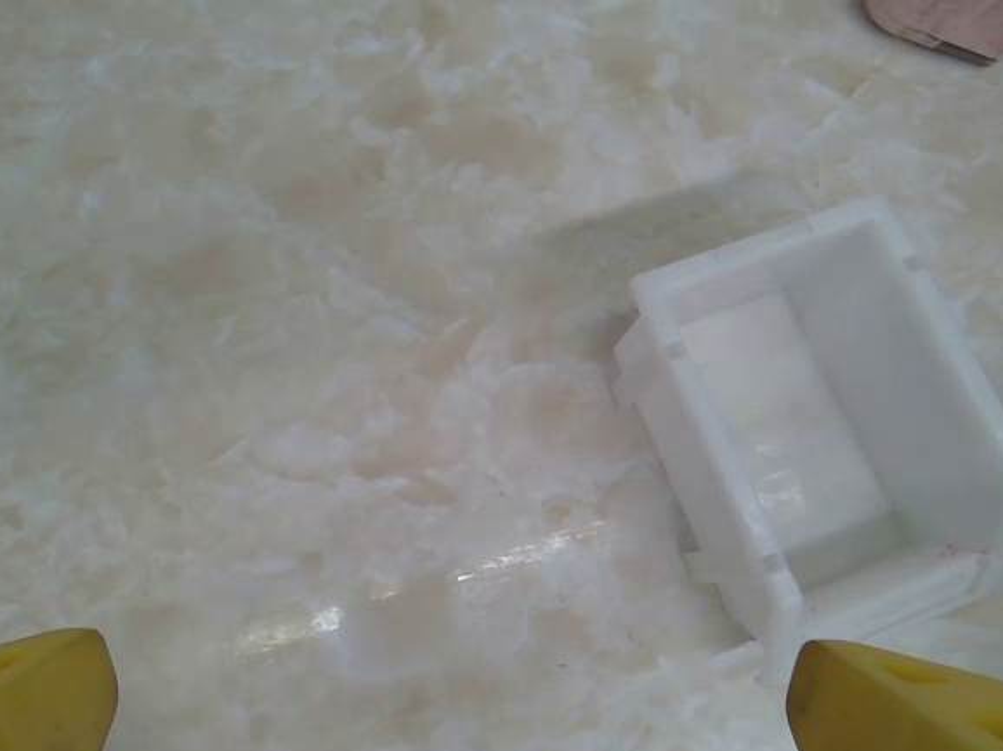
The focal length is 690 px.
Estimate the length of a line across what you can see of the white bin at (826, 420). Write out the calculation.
True span ≈ 18.0 cm
Opposite edges: (741, 241), (902, 619)
Apparent span = sqrt((902 - 741)^2 + (619 - 241)^2) = 411 px
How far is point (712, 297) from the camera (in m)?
0.317
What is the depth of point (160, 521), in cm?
33.2
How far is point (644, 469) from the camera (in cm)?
34.3
